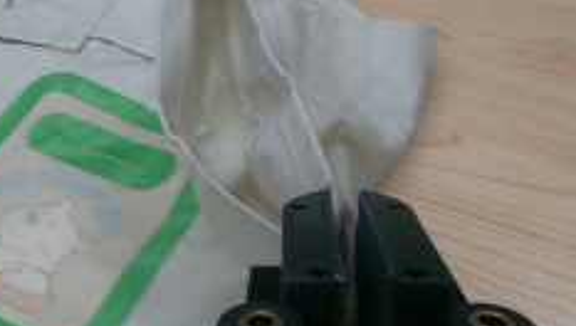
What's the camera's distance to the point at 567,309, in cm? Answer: Estimated at 15.9 cm.
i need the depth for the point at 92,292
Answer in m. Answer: It's roughly 0.168 m from the lens.
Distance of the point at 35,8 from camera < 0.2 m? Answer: No.
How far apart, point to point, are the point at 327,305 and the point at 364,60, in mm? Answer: Around 165 mm.
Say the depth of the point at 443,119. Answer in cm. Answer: Estimated at 21.5 cm.
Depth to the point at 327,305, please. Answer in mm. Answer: Close to 78 mm.
